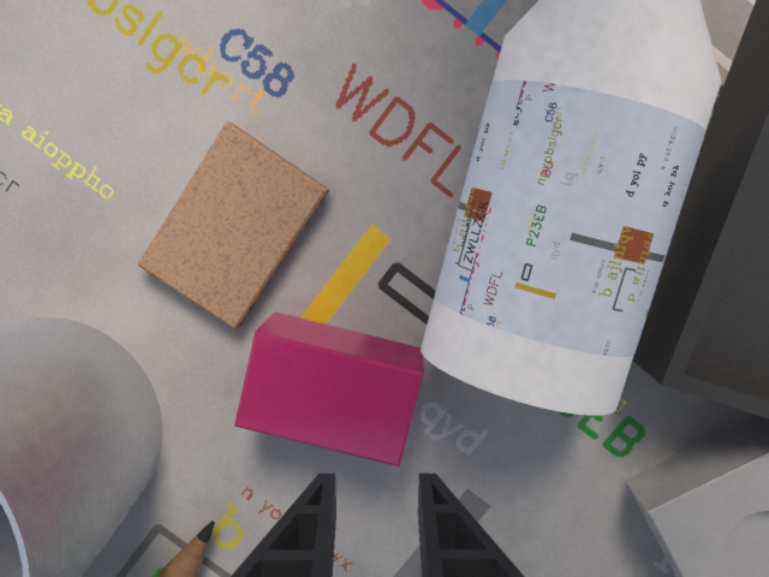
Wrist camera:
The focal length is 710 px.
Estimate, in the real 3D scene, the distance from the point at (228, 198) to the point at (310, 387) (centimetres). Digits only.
6.0

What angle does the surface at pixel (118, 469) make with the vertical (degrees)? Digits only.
2

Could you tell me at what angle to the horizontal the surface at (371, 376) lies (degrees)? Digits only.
0

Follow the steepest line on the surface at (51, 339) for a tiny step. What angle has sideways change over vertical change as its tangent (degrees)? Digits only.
3

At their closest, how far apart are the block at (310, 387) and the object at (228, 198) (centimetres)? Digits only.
0.6

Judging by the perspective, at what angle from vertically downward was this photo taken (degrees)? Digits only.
9

